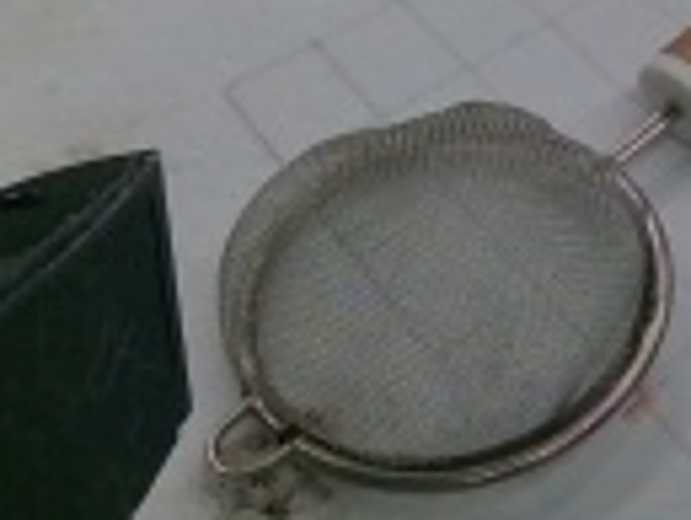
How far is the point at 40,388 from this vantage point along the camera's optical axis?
0.08 m

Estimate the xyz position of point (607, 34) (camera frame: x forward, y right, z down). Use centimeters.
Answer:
(22.2, 5.1, -4.4)

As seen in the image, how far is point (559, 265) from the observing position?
0.19m

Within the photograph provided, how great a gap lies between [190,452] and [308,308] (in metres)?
0.03

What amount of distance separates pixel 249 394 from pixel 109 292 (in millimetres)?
102

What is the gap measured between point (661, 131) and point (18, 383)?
0.502 feet

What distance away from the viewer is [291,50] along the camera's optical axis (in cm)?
23.1

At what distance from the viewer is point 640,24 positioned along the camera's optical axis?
22.2cm

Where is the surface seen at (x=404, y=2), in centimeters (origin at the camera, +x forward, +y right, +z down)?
(23.5, 1.2, -5.2)

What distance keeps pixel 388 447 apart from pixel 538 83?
3.03 inches

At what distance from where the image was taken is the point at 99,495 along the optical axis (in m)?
0.09

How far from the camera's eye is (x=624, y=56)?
0.716 ft

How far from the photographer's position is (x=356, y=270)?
0.20m

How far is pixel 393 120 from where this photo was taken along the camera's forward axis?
218mm

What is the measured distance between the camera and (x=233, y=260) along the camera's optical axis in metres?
0.20

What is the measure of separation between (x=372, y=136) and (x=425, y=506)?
2.72 inches

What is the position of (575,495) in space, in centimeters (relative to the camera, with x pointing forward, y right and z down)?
(17.2, 3.4, 3.5)

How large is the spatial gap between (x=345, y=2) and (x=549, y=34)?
4.2 centimetres
